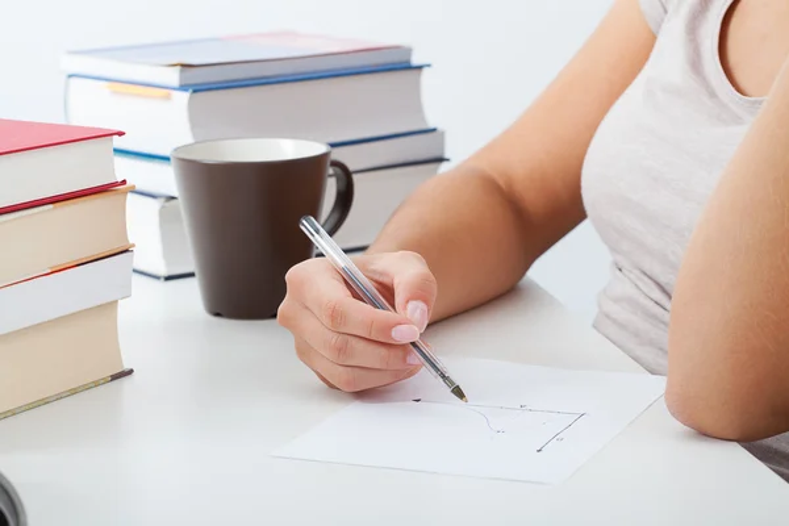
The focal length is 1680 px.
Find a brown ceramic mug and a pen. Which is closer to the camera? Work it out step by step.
Brown ceramic mug: at (254, 216), depth ≈ 97.2 cm
Pen: at (372, 296), depth ≈ 88.2 cm
Compare the depths: 88.2 < 97.2
Closer: pen
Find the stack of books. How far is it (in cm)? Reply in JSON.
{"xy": [257, 105], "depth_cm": 109.3}
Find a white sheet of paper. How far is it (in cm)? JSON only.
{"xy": [485, 425], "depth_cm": 81.7}
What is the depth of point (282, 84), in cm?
110.2
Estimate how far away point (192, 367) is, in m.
0.91
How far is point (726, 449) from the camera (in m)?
0.80
